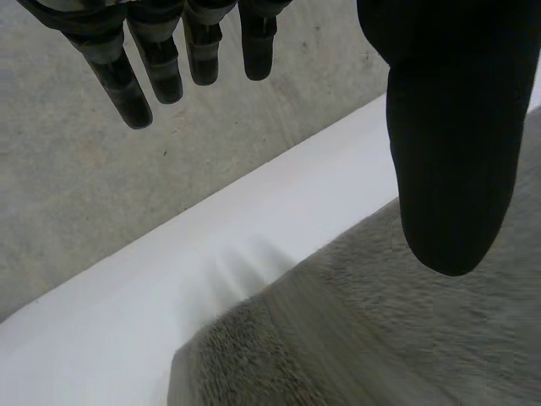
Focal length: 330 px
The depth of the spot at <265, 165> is 59.4 cm.
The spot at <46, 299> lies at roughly 49.4 cm from the camera.
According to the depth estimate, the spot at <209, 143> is 56.5 cm from the camera.
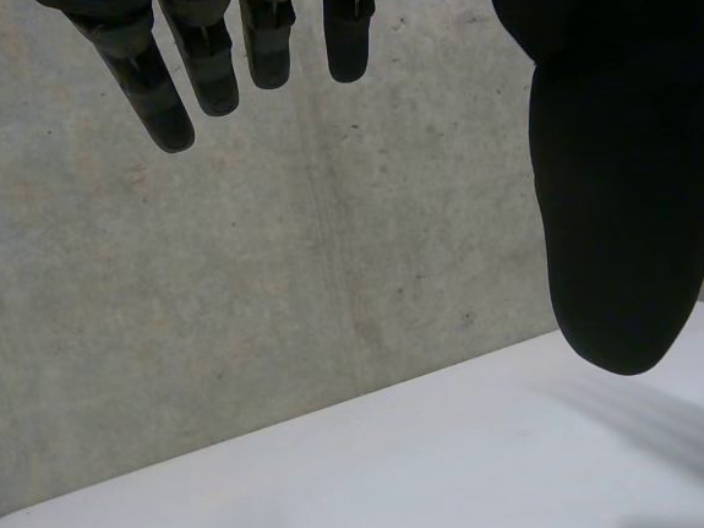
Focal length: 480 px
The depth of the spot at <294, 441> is 69.0 cm.
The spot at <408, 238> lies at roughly 78.9 cm from the camera.
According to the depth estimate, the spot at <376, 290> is 78.4 cm from the camera.
